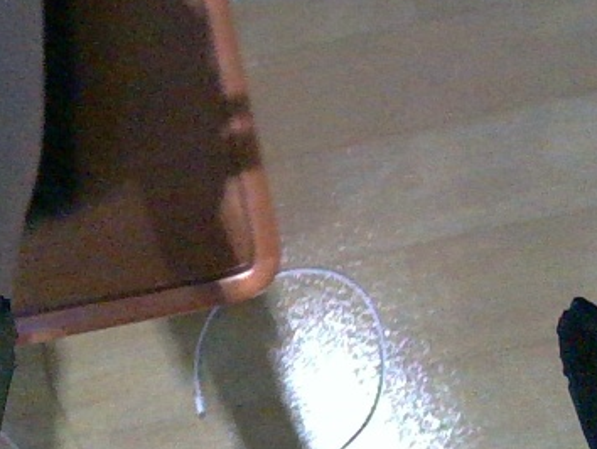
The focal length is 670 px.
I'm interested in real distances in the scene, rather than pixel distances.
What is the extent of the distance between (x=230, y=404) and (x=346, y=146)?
31.1 centimetres

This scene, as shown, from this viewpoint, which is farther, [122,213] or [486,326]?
[486,326]

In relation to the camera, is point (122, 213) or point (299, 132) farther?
point (299, 132)

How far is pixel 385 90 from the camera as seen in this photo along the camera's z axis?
0.784 meters

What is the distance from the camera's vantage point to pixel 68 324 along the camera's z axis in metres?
0.233

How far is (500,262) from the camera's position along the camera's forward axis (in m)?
0.763

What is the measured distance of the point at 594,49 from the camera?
802 millimetres

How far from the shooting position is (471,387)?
2.430 ft

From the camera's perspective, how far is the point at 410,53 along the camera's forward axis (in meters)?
0.790

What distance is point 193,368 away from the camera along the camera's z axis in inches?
28.54

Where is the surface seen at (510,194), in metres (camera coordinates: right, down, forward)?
(0.234, -0.034, 0.776)

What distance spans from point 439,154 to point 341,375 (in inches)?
10.58

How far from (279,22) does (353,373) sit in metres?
0.407

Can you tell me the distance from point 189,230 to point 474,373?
573 mm

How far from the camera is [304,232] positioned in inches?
29.69

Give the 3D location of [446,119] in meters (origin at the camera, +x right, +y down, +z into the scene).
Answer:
(0.168, -0.122, 0.783)

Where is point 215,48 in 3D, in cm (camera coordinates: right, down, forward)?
(-3.1, -6.6, 24.5)

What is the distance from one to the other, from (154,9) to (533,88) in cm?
64.1

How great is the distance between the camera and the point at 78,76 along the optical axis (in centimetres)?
24.1

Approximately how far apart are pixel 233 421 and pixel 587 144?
49.9cm

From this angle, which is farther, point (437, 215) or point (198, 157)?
point (437, 215)
